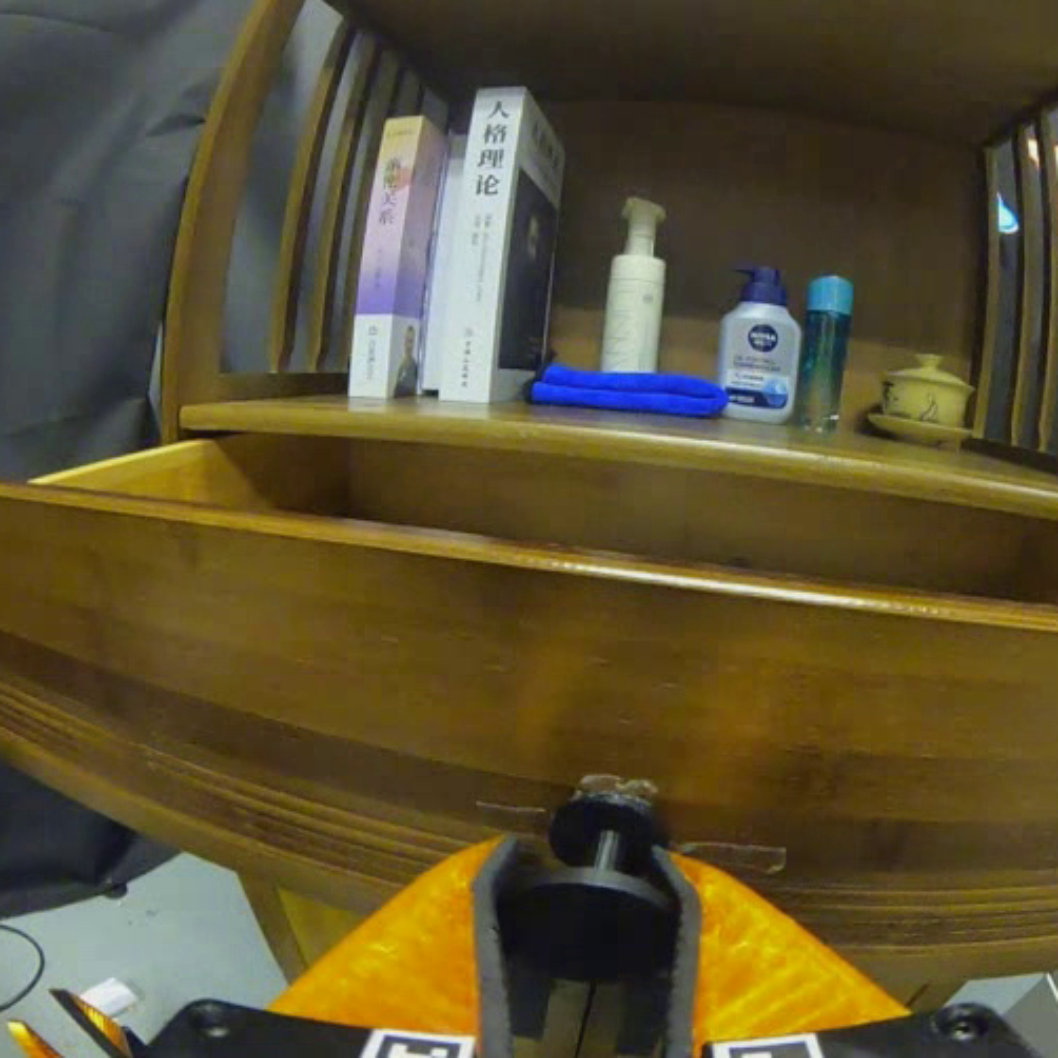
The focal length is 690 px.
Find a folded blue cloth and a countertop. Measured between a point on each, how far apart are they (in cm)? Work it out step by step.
Folded blue cloth: at (627, 393), depth ≈ 44.3 cm
Countertop: at (1027, 483), depth ≈ 29.1 cm
Offset across the image ≈ 21.2 cm
Depth offset = 44.3 - 29.1 = 15.2 cm
Total distance = √(offset across the image² + depth offset²) = √(21.2² + 15.2²) = 26.1 cm
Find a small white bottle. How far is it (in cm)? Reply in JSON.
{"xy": [757, 350], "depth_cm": 46.9}
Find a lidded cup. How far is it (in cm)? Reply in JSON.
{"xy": [926, 399], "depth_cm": 47.2}
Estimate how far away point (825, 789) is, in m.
0.144
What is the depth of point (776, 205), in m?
0.527
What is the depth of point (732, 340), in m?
0.472
